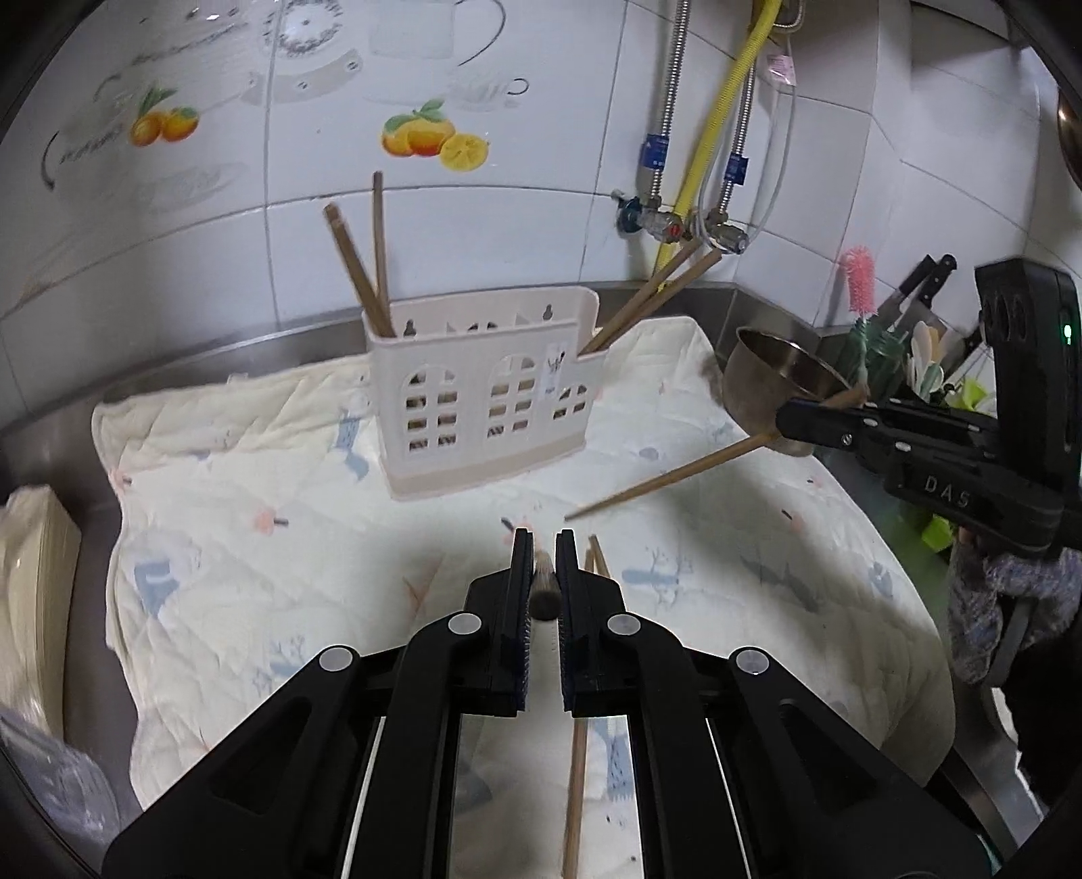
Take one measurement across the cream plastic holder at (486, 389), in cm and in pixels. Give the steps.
True size ≈ 15.7 cm
Opposite edges: (478, 291), (504, 476)
Size in the image = √((504 - 478)² + (476 - 291)²) = 187 px
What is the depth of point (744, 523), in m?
0.351
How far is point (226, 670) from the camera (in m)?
0.178
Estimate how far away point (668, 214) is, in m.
0.385
